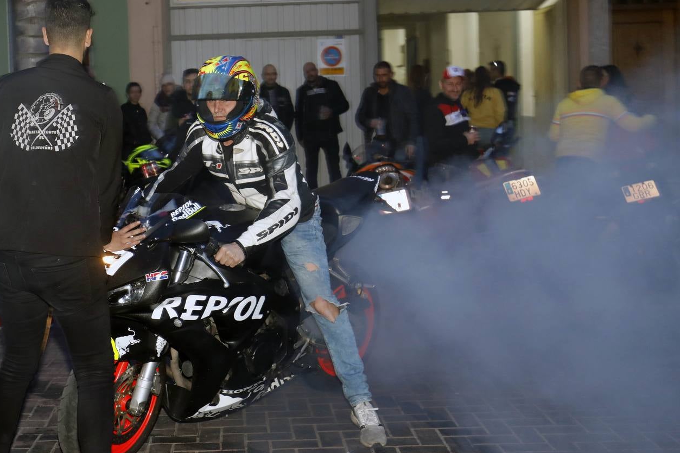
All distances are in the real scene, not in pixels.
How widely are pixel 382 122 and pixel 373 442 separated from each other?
20.9 ft

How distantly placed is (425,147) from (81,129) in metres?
6.45

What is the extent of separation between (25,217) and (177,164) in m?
1.32

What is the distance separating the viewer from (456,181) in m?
8.41

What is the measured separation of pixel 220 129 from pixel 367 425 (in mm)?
1641

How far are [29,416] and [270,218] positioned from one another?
1897 millimetres

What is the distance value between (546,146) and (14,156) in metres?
12.6

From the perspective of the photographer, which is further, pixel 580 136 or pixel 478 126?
pixel 478 126

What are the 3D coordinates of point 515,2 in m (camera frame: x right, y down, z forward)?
(3.12, -3.97, 15.67)

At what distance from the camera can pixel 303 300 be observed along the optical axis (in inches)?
186

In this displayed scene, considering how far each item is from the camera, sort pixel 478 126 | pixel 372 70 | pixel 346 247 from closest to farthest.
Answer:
pixel 346 247
pixel 478 126
pixel 372 70

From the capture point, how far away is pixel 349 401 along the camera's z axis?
4.65 metres

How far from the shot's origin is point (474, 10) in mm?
16127

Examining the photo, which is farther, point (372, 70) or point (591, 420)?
point (372, 70)

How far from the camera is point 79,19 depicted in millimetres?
3312

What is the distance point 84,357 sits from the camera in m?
3.40

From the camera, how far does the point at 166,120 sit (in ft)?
33.0

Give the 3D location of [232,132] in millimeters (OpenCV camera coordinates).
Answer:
(-501, -435, 4099)

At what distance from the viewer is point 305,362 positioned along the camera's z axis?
4.92 meters

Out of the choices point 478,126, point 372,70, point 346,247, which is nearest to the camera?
point 346,247

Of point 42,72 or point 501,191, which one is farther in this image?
point 501,191

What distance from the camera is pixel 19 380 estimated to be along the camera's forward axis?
3.48m

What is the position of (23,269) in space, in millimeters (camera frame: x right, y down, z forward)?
(-1165, 158, 3257)
